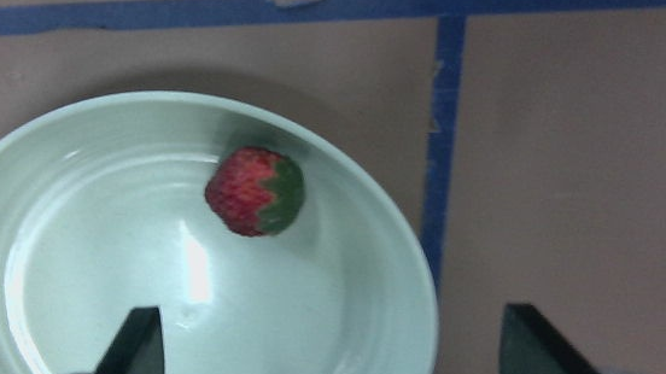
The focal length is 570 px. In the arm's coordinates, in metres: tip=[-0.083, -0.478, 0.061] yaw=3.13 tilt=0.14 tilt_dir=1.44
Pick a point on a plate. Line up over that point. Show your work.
Plate: at (299, 331)
Spot straight below the gripper: (325, 240)
Offset right in the image ≈ -0.011 m
Offset up in the image ≈ -0.043 m
Image right, in the arm's axes = (cos(yaw), sin(yaw)) = (cos(3.13), sin(3.13)) = (-1.000, 0.012)
Image up, in the arm's axes = (-sin(yaw), cos(yaw)) = (-0.012, -1.000)
Move = offset right × image right + offset up × image up = -0.011 × (-1.000, 0.012) + (-0.043) × (-0.012, -1.000) = (0.012, 0.043) m
Goal = tip + move = (-0.083, -0.478) + (0.012, 0.043) = (-0.071, -0.435) m
Length of the move = √(0.012² + 0.043²) = 0.045 m
Already lined up (within 0.02 m)? 0.045 ≥ 0.02, so no
